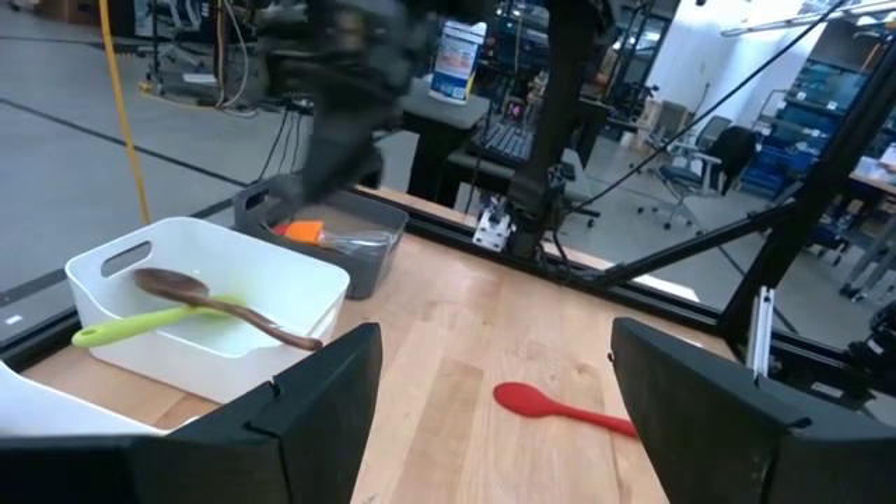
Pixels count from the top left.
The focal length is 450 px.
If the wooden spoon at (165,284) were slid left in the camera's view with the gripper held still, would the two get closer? no
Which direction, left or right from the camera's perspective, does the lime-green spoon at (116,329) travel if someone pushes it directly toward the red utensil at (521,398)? right
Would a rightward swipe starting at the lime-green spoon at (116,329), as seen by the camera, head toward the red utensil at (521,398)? yes
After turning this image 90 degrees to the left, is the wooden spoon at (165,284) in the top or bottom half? bottom
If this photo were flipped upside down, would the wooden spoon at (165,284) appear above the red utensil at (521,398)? no
